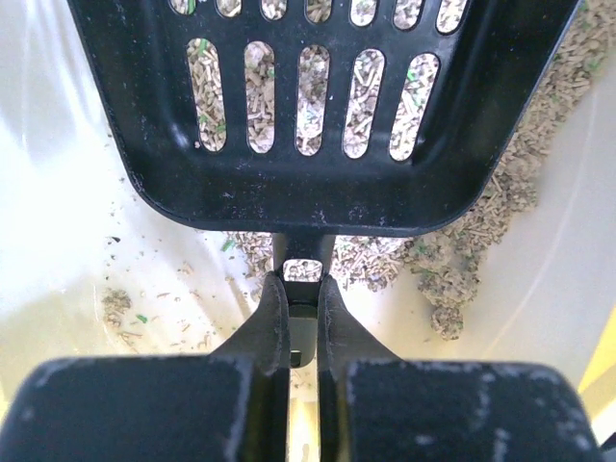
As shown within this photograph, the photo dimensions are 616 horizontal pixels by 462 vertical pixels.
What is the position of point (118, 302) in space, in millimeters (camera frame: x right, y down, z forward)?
(-112, 40, 218)

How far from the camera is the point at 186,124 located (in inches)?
4.39

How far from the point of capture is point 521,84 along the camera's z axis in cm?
8.5

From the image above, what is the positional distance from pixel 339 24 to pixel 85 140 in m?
0.150

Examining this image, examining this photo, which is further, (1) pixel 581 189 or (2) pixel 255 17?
(1) pixel 581 189

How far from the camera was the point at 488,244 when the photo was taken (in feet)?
0.756

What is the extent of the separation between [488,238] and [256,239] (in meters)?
0.140

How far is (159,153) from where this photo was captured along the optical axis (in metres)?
0.107

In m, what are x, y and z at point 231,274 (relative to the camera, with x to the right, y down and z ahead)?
(-0.047, 0.024, 0.221)

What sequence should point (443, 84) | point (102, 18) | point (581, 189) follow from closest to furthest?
point (102, 18), point (443, 84), point (581, 189)

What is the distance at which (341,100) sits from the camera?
107mm

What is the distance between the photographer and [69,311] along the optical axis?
0.677 ft

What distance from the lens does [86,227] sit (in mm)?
199

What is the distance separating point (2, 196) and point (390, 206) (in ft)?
0.493

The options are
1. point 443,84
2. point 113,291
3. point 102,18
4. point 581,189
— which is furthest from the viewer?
point 113,291

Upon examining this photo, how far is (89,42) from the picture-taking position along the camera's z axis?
7.7cm

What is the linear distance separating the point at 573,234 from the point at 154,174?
19.7 centimetres

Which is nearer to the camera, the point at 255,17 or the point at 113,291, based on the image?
the point at 255,17

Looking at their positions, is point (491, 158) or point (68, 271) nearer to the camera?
point (491, 158)

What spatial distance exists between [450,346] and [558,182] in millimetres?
116

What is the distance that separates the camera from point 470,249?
9.07 inches

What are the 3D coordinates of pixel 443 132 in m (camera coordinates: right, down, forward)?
(0.039, -0.030, 0.110)

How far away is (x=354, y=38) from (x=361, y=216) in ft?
0.160
